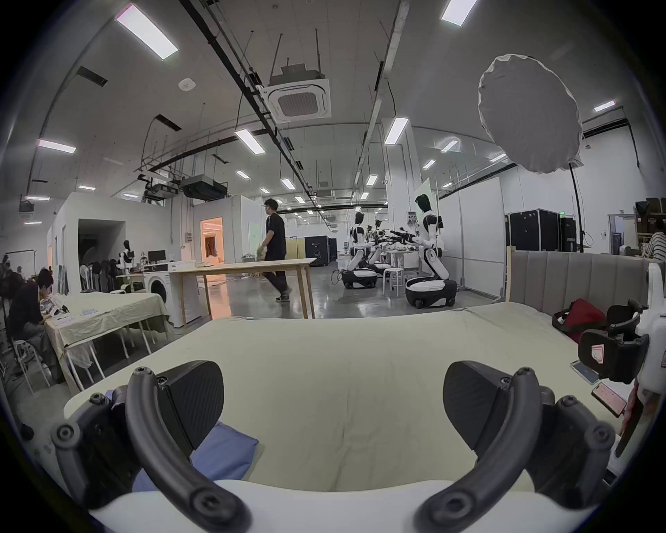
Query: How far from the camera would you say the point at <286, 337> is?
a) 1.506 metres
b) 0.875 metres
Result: b
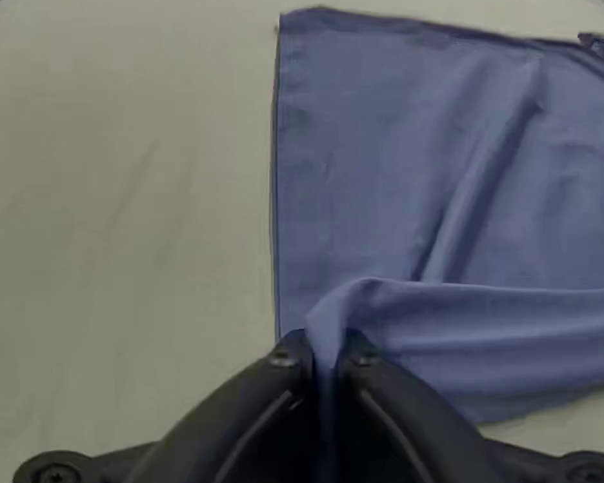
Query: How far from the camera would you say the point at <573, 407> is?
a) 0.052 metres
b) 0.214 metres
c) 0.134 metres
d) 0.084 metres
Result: c
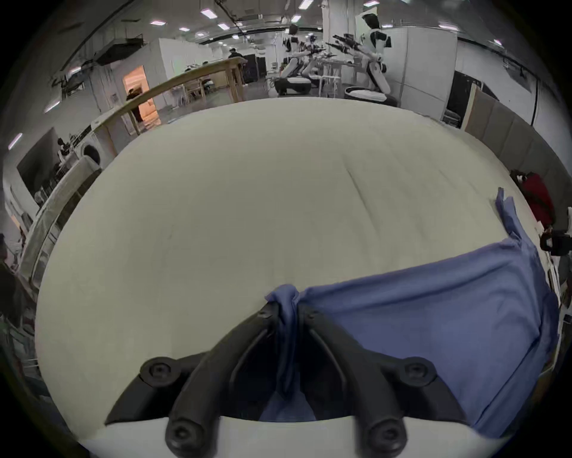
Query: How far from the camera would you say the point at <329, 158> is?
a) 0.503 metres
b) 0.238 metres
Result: b
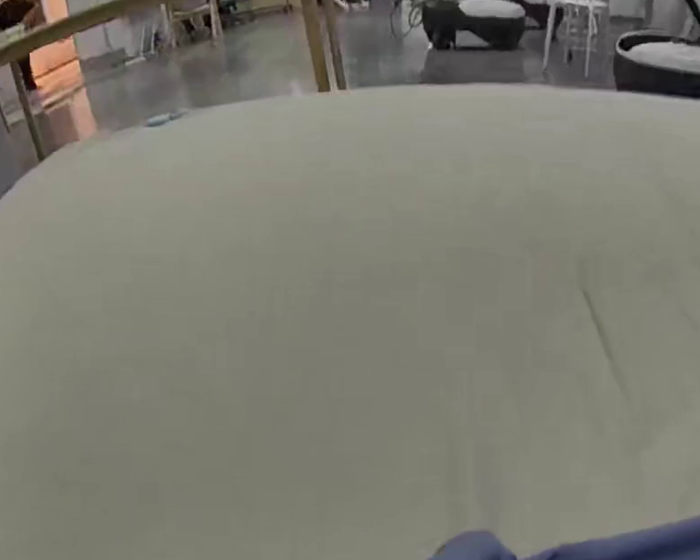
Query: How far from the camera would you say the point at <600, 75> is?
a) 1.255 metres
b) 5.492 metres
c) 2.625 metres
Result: c
